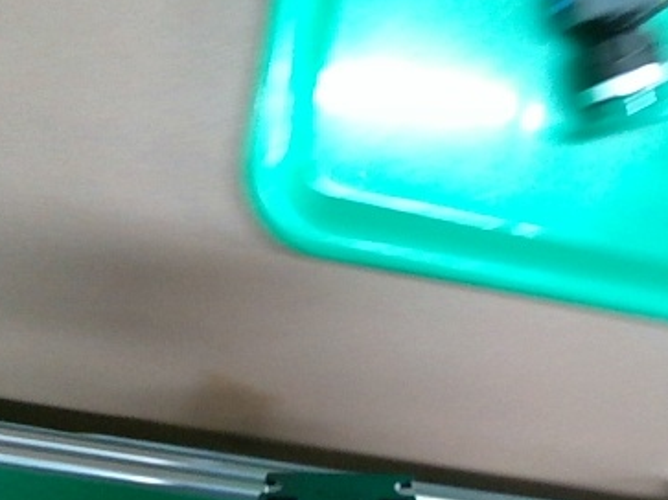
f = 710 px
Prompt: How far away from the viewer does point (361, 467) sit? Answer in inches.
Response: 10.8

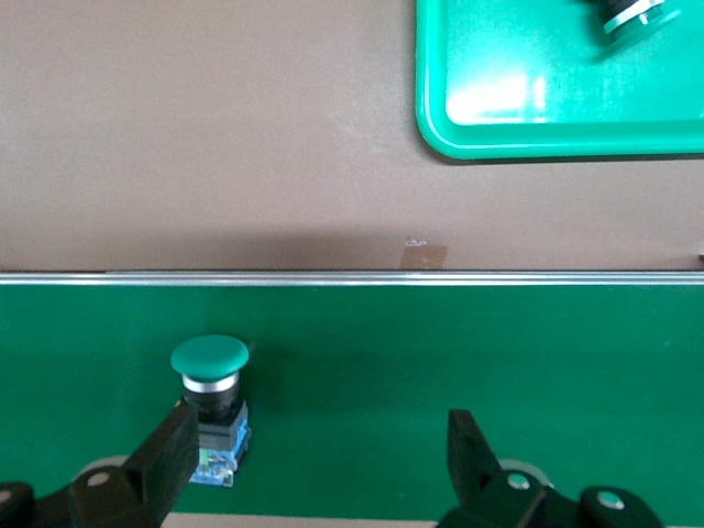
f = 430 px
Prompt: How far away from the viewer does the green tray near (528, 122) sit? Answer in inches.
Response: 10.8

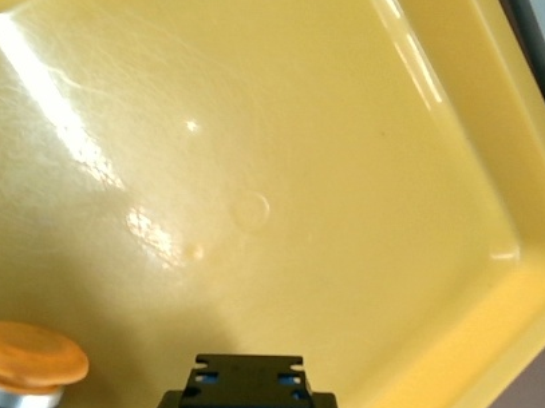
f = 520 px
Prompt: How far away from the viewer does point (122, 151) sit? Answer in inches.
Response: 7.7

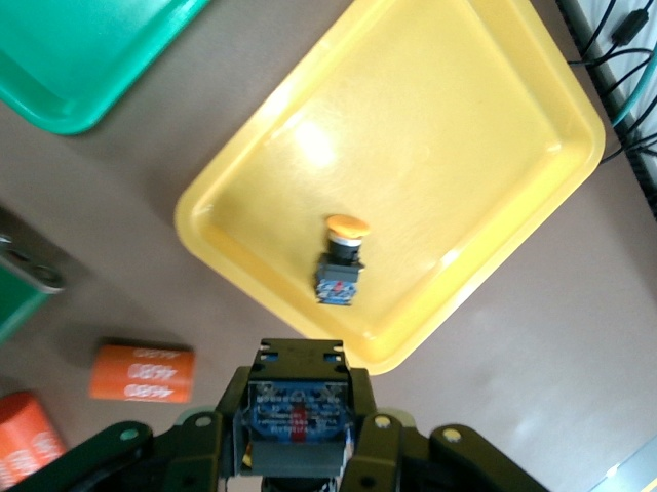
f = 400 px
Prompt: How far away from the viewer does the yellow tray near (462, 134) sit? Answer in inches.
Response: 14.6

